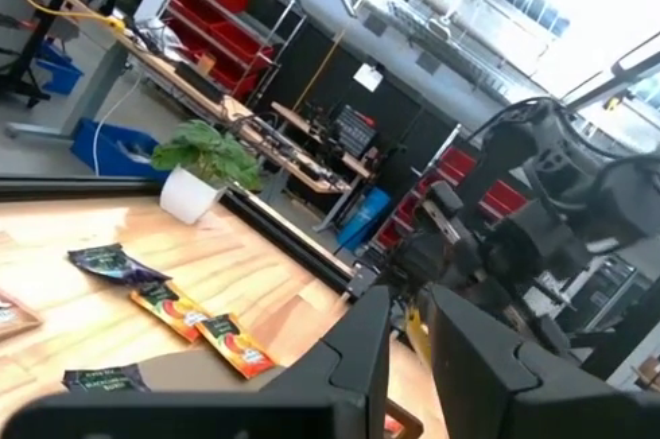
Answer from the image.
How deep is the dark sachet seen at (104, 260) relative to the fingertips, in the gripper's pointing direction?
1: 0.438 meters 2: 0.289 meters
2: 0.289 meters
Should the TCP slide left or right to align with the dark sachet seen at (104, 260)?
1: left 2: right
1: left
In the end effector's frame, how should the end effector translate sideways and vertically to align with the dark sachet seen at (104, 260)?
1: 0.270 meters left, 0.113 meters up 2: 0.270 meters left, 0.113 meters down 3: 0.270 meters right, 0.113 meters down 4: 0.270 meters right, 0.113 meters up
2: 0.270 meters left, 0.113 meters down
